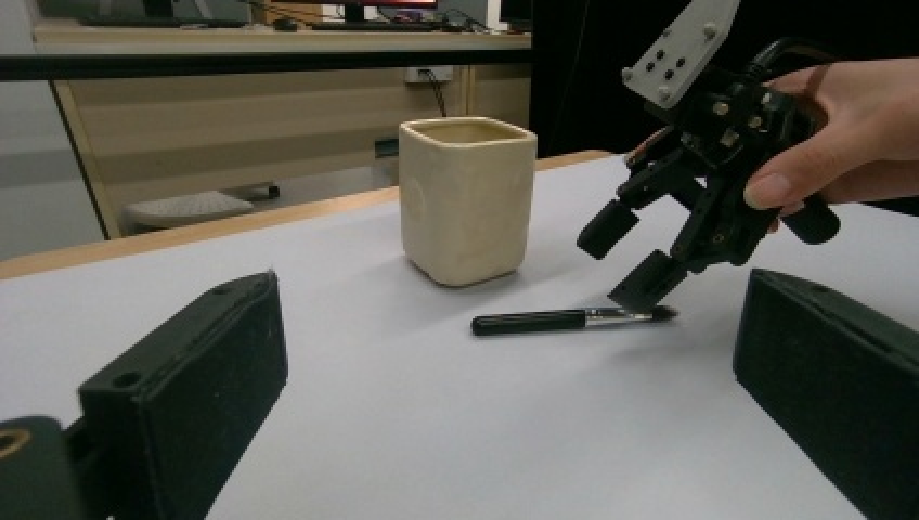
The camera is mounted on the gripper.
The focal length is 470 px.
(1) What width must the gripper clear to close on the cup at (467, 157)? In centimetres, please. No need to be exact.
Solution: ~9 cm.
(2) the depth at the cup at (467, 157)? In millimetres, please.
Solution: ~298 mm.
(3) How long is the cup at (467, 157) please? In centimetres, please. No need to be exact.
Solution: ~13 cm.
